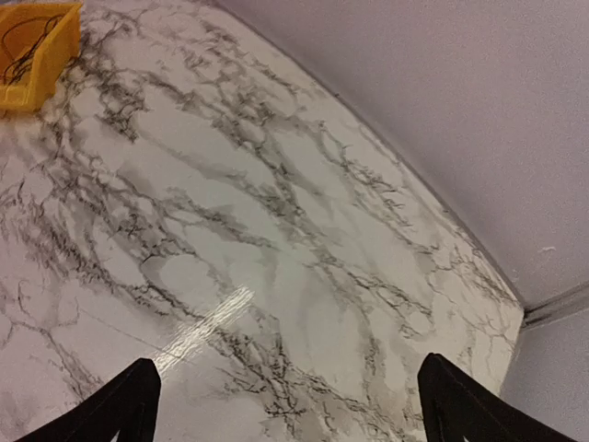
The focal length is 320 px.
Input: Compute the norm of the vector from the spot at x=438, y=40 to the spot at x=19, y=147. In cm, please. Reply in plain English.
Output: ~54.8 cm
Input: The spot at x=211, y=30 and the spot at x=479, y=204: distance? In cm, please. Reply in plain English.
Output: Looks like 54.0 cm.
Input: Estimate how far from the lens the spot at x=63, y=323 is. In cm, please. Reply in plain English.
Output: Maybe 21.3 cm.
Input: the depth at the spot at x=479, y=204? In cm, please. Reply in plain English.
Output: 44.4 cm or so.
